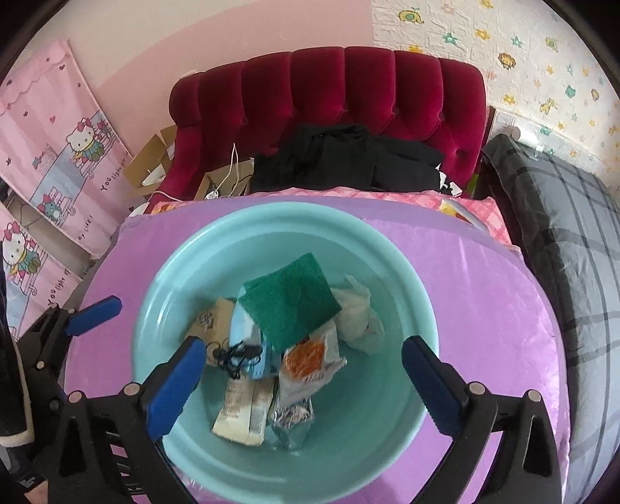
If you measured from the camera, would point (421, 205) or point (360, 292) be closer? Point (360, 292)
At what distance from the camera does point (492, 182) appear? Around 78.0cm
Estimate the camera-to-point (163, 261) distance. Around 33.4cm
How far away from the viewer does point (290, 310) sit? Around 20.1cm
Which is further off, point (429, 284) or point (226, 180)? Point (226, 180)
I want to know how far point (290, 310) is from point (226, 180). Around 77.5cm
